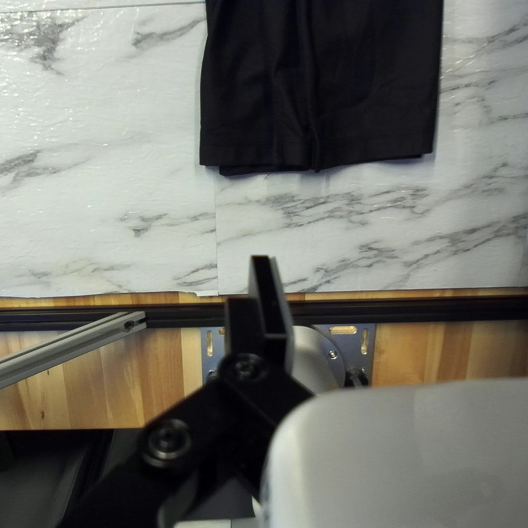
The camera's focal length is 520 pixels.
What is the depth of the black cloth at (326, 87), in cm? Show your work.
Actual size: about 21.0 cm
Edges: (201, 87), (438, 87)
Size in pixels = 438 - 201 = 237 px
Depth = focal length * actual size / size in pixels = 520 * 21.0 / 237 = 46.1 cm
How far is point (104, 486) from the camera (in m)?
0.090
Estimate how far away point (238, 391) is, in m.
0.100
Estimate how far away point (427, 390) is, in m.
0.079
